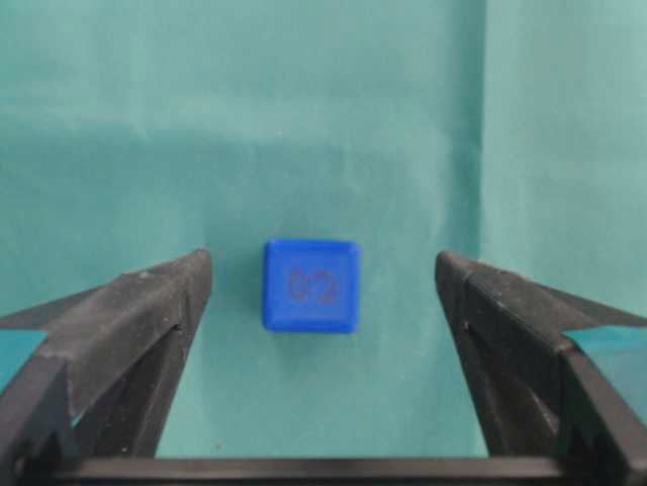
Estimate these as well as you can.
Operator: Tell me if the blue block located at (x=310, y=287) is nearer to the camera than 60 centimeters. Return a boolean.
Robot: true
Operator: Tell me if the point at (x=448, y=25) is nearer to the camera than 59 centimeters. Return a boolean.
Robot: true
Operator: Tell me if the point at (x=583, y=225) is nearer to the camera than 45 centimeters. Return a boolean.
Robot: true
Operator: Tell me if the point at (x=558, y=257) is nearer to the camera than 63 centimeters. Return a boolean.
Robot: true
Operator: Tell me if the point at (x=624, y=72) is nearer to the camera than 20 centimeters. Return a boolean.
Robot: false
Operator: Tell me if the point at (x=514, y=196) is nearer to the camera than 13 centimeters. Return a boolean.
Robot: false
